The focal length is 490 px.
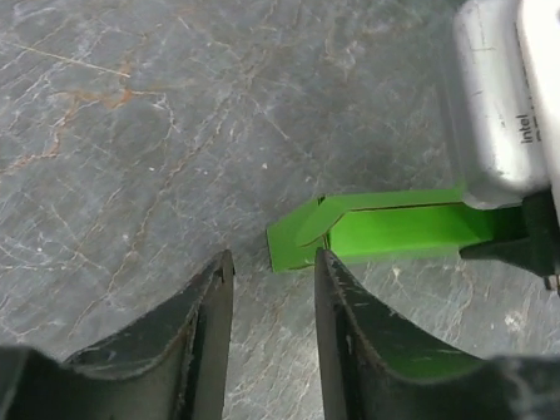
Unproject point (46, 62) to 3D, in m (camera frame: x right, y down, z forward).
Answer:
(-0.129, -0.082, 0.267)

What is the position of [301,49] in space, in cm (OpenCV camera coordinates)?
(1.3, -10.1, 30.8)

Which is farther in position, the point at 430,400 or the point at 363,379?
the point at 363,379

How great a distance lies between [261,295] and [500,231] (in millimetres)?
122

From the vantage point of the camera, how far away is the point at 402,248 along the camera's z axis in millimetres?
196

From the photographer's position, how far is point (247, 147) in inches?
11.09

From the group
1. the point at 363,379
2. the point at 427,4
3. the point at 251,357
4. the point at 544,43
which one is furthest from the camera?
the point at 427,4

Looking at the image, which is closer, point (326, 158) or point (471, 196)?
point (471, 196)

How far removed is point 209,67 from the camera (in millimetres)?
290

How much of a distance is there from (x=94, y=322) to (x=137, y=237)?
0.05 m

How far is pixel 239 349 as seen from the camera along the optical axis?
9.88 inches

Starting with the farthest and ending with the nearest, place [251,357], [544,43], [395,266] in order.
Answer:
[395,266]
[251,357]
[544,43]

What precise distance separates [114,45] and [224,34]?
0.07 meters

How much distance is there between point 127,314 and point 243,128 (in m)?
0.12

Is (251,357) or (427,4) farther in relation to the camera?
(427,4)

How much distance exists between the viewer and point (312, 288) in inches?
10.57

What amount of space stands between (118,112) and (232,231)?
91 millimetres

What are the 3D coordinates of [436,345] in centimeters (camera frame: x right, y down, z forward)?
(2.6, 2.2, 8.1)

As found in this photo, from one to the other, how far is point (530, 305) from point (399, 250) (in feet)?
0.50

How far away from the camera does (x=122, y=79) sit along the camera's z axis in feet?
0.90

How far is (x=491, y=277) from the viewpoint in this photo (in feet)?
0.97

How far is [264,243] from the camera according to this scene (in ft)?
0.88

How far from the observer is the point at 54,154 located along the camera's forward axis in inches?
10.05
